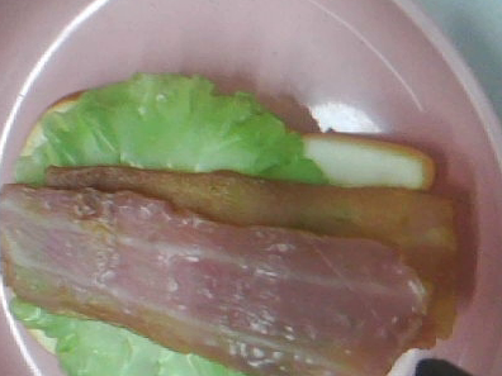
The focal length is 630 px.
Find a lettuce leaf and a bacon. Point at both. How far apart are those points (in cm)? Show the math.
Lettuce leaf: at (160, 122), depth ≈ 19.0 cm
Bacon: at (312, 313), depth ≈ 17.3 cm
Offset in the image plane ≈ 7.0 cm
Depth offset = 19.0 - 17.3 = 1.7 cm
Total distance = sqrt(offset in the image plane^2 + depth offset^2) = sqrt(7.0^2 + 1.7^2) = 7.2 cm
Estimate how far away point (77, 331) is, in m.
0.213
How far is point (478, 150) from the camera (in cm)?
16.1
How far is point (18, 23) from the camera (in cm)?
21.4
